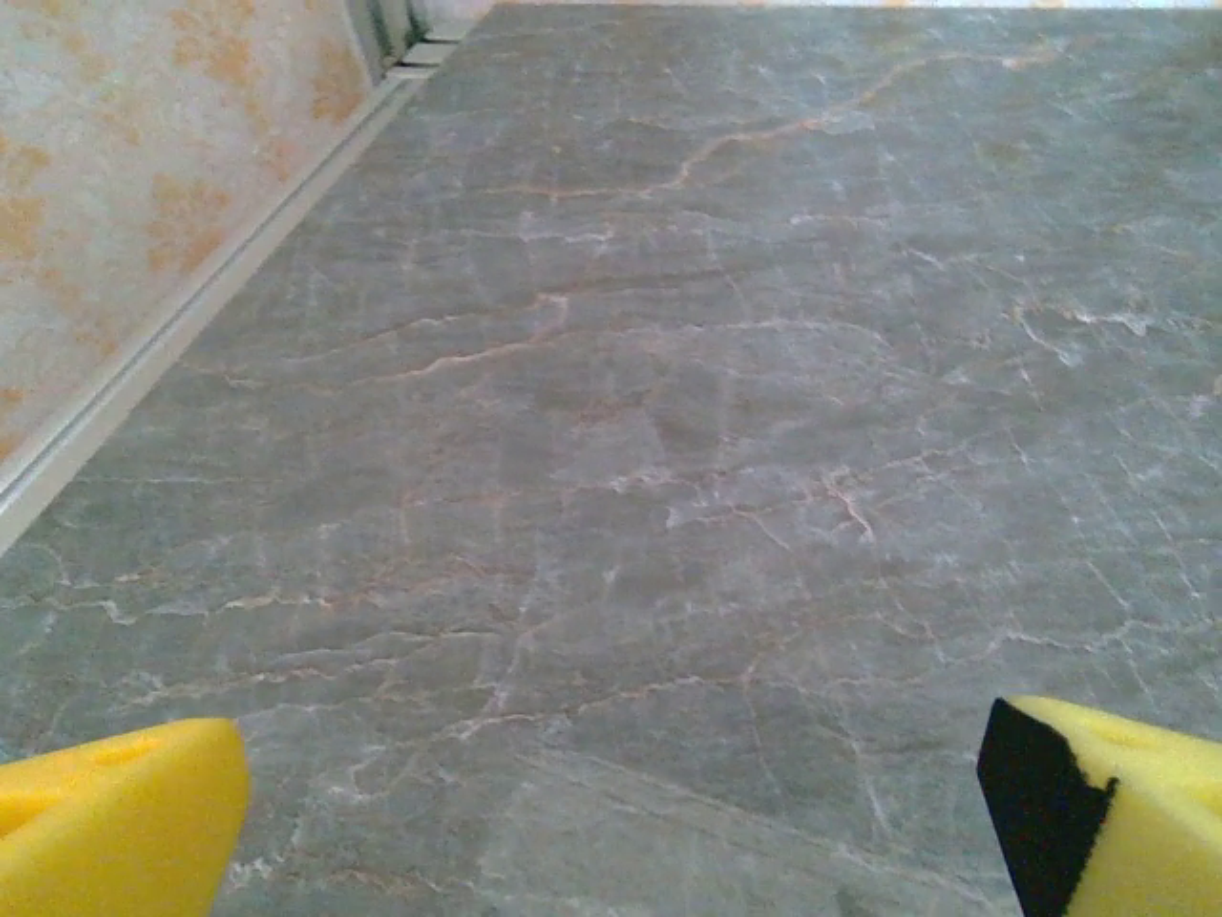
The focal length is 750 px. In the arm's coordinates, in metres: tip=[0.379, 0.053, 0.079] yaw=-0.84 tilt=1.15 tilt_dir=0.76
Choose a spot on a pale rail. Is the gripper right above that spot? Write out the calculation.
Pale rail: at (168, 350)
Where the gripper would land: (638, 861)
Gap right in the picture ≈ -0.163 m
Gap up in the picture ≈ 0.166 m
Picture right, in the arm's axes = (cos(yaw), sin(yaw)) = (cos(-0.84), sin(-0.84)) = (0.667, -0.745)
Picture up, in the arm's axes = (-sin(yaw), cos(yaw)) = (0.745, 0.667)
Move = gap right * picture right + gap up * picture up = -0.163 * (0.667, -0.745) + 0.166 * (0.745, 0.667) = (0.015, 0.232) m
Target = tip + move = (0.379, 0.053) + (0.015, 0.232) = (0.394, 0.285) m
Distance to move = sqrt(0.015^2 + 0.232^2) = 0.232 m
Lined up (within 0.02 m)? 0.232 >= 0.02, so no
